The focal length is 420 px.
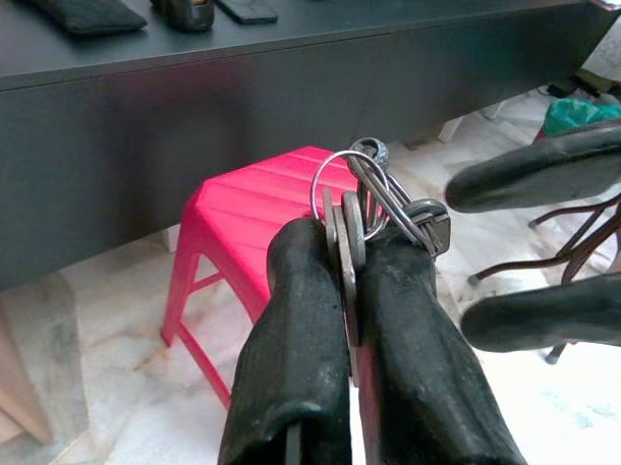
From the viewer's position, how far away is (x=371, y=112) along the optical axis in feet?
3.03

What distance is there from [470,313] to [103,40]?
56.3 centimetres

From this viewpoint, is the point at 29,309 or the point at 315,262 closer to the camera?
the point at 315,262

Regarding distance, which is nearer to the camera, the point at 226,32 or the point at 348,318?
the point at 348,318

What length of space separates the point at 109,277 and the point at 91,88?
57.2 cm

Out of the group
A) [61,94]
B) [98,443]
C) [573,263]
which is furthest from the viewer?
[573,263]

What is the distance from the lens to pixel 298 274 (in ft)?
0.25

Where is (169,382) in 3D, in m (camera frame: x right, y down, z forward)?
(-0.281, 0.298, 0.829)

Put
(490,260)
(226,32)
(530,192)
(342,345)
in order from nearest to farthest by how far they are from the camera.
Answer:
(342,345) → (530,192) → (226,32) → (490,260)

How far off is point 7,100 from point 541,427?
1.12m

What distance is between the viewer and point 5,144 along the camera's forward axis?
1.572 feet

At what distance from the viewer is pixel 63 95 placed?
0.49 m

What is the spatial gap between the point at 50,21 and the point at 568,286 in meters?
0.62

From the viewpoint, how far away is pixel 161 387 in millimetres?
819

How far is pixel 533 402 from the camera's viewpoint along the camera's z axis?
955mm

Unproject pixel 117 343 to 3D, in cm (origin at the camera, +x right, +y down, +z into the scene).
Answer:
(-40.0, 23.0, 86.1)

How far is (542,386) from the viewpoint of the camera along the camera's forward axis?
0.99m

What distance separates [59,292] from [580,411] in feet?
3.99

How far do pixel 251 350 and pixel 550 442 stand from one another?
1.08 meters

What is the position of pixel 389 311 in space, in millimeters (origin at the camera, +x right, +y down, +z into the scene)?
(12, 13, 66)

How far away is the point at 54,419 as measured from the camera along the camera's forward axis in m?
0.75

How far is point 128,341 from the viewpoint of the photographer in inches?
34.19

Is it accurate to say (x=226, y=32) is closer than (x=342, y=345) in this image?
No
